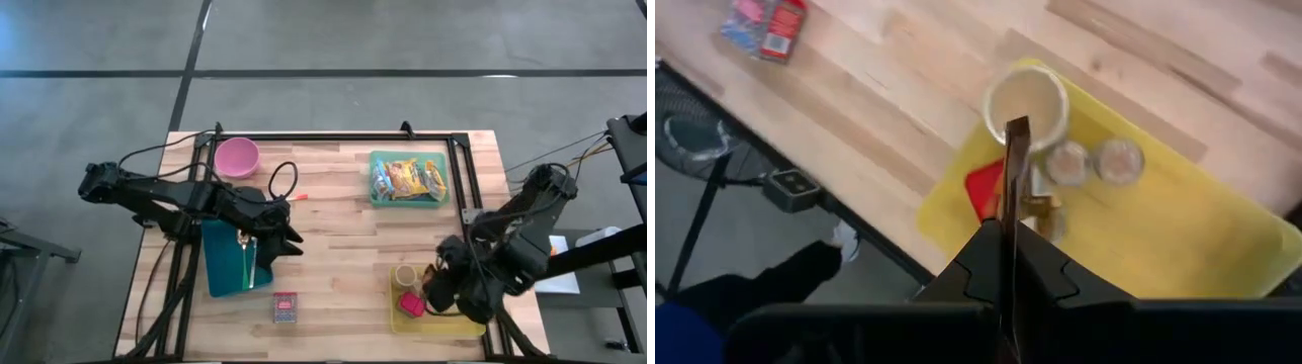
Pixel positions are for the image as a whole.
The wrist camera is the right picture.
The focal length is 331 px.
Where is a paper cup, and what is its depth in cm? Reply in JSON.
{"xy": [1026, 104], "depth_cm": 22.5}
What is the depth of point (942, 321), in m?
0.04
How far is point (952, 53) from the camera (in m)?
0.35
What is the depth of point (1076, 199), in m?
0.33
